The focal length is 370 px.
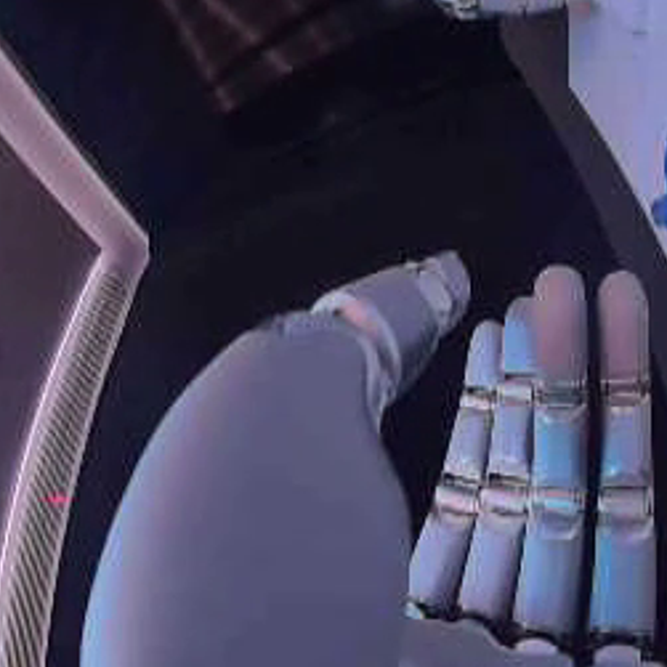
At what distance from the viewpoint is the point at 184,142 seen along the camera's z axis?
4.278 ft

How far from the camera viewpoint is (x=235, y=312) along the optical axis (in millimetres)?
1062

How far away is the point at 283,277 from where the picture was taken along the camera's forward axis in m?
1.00

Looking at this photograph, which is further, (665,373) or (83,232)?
(83,232)

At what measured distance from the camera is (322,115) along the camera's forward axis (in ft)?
3.81

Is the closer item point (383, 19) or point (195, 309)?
point (383, 19)

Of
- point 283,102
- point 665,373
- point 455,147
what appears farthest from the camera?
point 283,102

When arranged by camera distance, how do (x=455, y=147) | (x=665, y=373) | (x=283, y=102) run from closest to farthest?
(x=665, y=373)
(x=455, y=147)
(x=283, y=102)

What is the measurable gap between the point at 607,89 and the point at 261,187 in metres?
1.14

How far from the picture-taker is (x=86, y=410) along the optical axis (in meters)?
1.32

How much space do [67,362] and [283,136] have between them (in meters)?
1.09

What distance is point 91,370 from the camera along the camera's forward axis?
135.7 cm

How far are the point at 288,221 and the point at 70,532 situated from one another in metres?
1.22

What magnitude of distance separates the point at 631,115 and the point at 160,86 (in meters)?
1.39

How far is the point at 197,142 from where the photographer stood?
4.273ft

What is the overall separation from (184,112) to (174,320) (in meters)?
0.61

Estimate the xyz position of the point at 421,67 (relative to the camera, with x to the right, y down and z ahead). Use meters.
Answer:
(0.241, -0.651, 0.991)

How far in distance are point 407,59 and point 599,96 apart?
835 mm

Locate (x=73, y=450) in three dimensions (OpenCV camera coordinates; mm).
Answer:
(-1068, 330, 1250)

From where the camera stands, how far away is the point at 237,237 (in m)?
1.21

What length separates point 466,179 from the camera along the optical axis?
826 millimetres

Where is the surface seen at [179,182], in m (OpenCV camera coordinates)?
(-0.637, -0.510, 1.421)

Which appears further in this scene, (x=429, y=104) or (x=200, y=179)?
(x=200, y=179)
